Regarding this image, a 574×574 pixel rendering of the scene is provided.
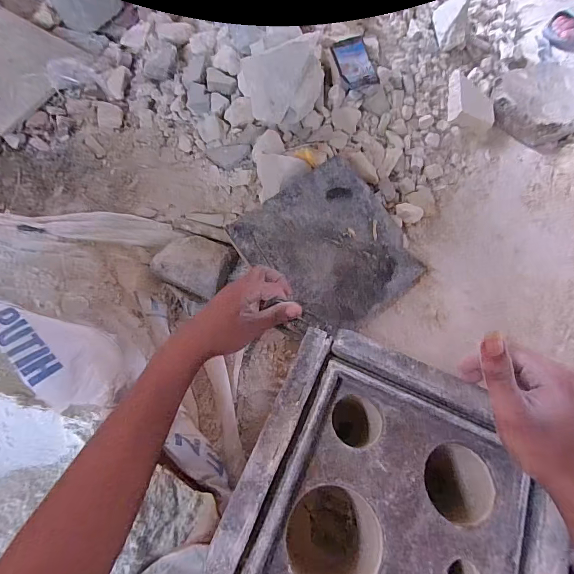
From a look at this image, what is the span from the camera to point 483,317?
0.601 metres

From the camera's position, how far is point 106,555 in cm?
27.9

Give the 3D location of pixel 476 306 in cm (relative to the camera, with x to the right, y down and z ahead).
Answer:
(31.8, 3.3, 60.7)

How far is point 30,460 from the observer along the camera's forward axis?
45.8 cm

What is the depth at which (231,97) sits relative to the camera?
0.683 m

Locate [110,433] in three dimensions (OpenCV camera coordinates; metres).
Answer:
(-0.149, 0.124, 0.307)

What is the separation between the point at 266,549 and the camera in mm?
272

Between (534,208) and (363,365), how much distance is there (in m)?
0.569

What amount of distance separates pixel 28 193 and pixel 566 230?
38.06 inches

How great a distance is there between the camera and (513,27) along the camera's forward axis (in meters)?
0.850

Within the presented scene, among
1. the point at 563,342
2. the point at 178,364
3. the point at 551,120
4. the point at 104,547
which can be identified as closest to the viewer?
the point at 104,547

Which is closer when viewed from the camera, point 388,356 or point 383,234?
point 388,356

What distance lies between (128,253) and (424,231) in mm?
510

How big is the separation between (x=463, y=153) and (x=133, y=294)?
2.199ft

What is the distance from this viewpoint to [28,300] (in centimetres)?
54.1

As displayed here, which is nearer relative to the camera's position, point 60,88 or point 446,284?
point 446,284

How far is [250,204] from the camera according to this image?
0.645m

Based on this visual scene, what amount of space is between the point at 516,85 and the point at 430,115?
0.701 ft

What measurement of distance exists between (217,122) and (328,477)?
0.625 meters

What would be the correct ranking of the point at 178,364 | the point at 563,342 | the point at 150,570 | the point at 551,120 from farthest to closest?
the point at 551,120 → the point at 563,342 → the point at 150,570 → the point at 178,364

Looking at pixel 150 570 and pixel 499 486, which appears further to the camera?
pixel 150 570

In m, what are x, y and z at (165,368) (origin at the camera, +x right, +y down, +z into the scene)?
(-0.117, 0.078, 0.347)

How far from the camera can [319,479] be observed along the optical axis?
0.992 ft
